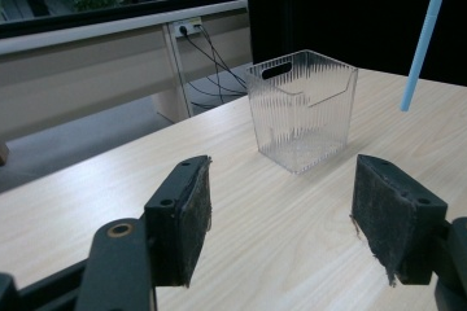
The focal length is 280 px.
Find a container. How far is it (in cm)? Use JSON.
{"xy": [301, 84], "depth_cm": 39.2}
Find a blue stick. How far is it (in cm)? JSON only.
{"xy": [413, 80], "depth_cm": 23.2}
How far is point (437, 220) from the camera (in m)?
0.068
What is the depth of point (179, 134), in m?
0.459
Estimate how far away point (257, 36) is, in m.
1.364
